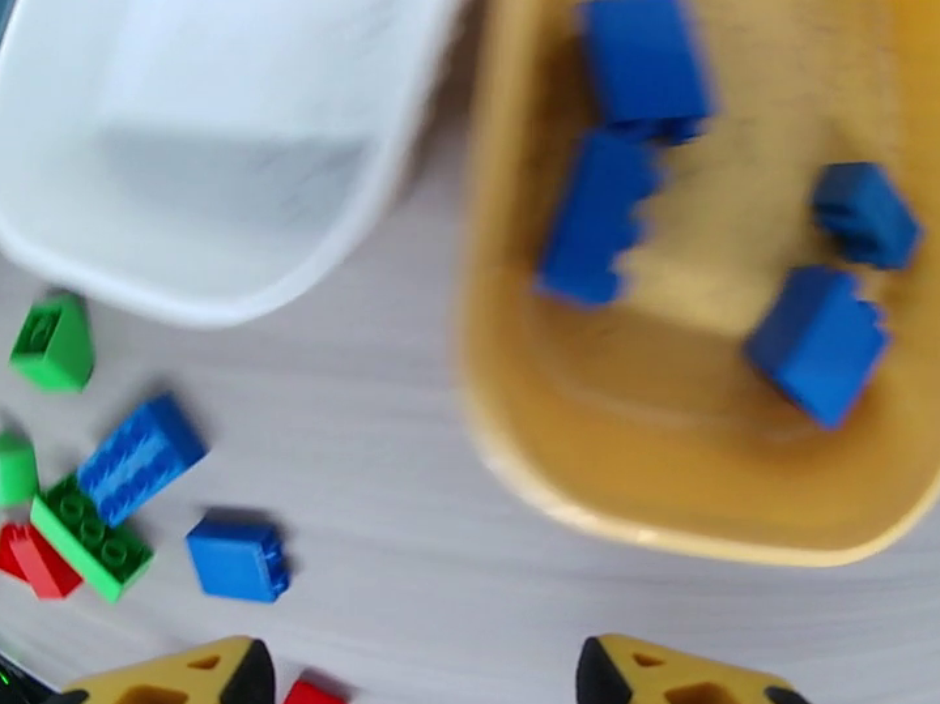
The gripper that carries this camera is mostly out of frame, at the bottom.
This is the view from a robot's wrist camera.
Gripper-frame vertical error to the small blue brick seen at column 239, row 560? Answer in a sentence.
For the arm to point straight at the small blue brick seen at column 239, row 560, its up/down shift in the gripper's own frame is 2.8 inches down.
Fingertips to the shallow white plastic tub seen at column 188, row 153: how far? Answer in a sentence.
I estimate 7.5 inches.
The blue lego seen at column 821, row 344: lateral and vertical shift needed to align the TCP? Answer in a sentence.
The offset is 4.4 inches to the right and 1.5 inches up.
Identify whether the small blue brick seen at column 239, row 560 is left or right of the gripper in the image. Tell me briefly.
From what I can see, left.
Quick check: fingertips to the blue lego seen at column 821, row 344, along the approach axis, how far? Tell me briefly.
Looks like 2.6 inches.
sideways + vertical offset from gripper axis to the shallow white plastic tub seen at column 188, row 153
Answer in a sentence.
The sideways and vertical offset from the gripper's axis to the shallow white plastic tub seen at column 188, row 153 is 3.7 inches to the left and 3.3 inches up.
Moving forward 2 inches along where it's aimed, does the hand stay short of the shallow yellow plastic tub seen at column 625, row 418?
Yes
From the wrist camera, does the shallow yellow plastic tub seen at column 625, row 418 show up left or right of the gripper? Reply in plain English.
The shallow yellow plastic tub seen at column 625, row 418? right.
